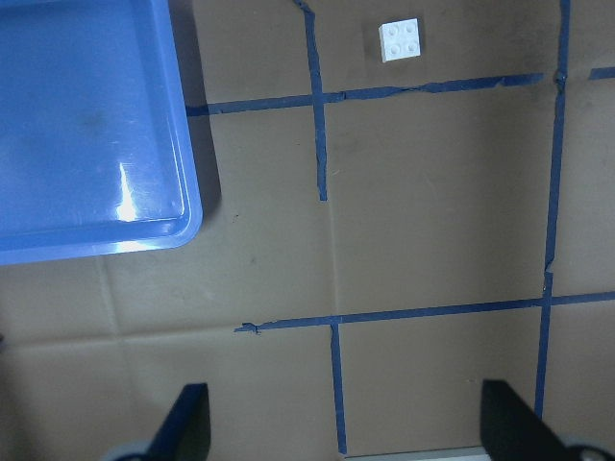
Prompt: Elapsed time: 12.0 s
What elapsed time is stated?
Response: 12.0 s

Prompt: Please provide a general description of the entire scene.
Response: The photograph looks down on a tan, tile-like surface divided by dark blue lines. A shallow blue tray with a raised rim lies at the upper left, and a small white block rests near the top, right of centre. Dark, blurred shapes, probably the tips of a gripper, protrude from the bottom edge.

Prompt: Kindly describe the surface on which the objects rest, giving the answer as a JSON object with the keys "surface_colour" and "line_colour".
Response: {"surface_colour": "tan", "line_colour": "dark blue"}

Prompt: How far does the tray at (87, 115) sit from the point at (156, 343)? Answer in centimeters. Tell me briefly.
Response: Just about 25.8 cm.

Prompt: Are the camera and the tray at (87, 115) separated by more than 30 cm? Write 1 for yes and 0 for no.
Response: 1

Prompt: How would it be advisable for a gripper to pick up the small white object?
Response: Grasp it gently by opposite sides.

